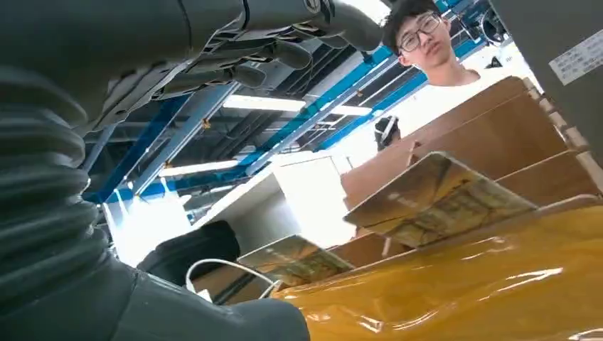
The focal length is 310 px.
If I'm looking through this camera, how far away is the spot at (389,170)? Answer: The z-distance from the camera to the spot at (389,170) is 297 millimeters.
